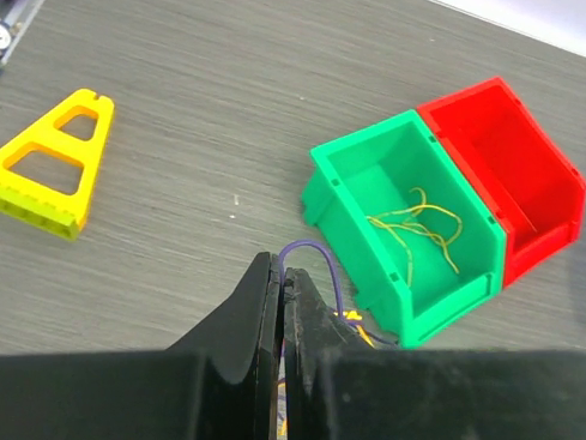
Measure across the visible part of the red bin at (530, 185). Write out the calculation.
Real size ≈ 18.0 cm
Opposite edges: (472, 86), (554, 252)
Size in the image = sqrt((554 - 472)^2 + (252 - 86)^2) = 185 px
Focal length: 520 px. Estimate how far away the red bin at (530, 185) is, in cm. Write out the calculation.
Depth = focal length * real size / size in the image = 520 * 18.0 / 185 = 50.6 cm
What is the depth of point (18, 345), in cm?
38.3
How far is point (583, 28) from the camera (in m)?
0.696
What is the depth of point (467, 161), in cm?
56.7
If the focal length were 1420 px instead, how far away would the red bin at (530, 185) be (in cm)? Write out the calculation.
Depth = focal length * real size / size in the image = 1420 * 18.0 / 185 = 138.2 cm
